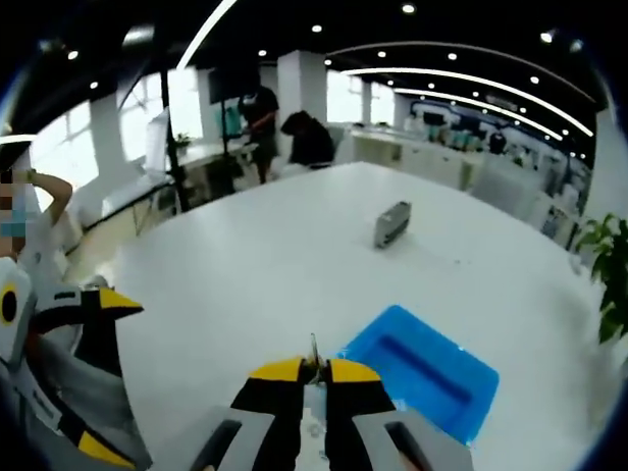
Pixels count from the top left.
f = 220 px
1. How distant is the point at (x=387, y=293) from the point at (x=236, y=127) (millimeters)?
Looks like 1574 mm.
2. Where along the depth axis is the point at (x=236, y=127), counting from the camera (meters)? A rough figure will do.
Close to 1.40 m.
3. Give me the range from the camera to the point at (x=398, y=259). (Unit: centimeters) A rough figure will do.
It's about 39 cm away.
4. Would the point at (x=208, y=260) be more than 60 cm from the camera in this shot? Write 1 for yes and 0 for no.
0
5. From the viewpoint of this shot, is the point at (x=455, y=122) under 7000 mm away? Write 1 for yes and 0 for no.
1
